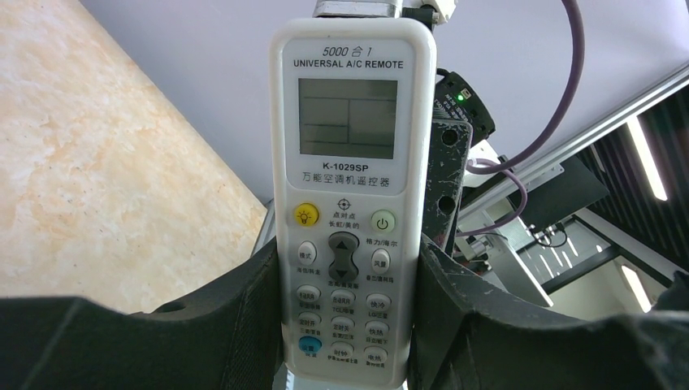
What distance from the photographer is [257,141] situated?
29.59 inches

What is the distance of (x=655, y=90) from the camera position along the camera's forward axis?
0.769 metres

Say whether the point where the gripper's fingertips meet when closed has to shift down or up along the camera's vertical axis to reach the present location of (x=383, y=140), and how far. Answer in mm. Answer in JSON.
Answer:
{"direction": "up", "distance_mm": 35}

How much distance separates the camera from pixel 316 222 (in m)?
0.112

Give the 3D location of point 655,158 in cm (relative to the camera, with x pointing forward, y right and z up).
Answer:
(301.9, 265.5, 32.2)

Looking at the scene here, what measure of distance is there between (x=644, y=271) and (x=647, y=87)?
4.401 metres

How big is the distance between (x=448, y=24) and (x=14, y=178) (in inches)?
27.79

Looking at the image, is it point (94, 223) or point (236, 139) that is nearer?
point (94, 223)

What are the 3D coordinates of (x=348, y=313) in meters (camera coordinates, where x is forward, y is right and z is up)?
(0.118, -0.001, -0.040)

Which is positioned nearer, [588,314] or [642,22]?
[642,22]

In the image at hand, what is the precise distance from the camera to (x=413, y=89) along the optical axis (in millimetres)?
97

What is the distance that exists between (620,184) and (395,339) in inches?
180.44

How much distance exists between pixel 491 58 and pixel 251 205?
0.578 m

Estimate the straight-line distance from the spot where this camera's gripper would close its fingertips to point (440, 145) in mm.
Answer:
65

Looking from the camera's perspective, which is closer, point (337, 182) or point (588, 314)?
point (337, 182)

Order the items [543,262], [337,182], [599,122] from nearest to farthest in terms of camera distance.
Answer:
1. [337,182]
2. [599,122]
3. [543,262]

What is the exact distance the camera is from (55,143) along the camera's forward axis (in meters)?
0.381

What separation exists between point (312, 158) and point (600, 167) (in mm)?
4713

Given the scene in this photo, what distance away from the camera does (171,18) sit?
652mm

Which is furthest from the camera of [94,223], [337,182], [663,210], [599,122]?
[663,210]

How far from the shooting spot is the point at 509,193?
2.725ft

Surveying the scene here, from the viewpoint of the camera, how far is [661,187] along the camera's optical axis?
3.113m

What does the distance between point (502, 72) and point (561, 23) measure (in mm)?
143

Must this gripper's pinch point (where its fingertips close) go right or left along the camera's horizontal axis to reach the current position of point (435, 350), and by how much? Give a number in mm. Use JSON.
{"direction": "right", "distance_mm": 25}

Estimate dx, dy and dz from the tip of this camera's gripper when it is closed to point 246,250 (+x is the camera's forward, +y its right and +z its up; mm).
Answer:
(442, -175, -74)

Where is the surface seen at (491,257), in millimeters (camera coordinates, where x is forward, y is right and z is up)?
(1093, 443, -196)

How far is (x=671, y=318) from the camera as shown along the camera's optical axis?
3.5 cm
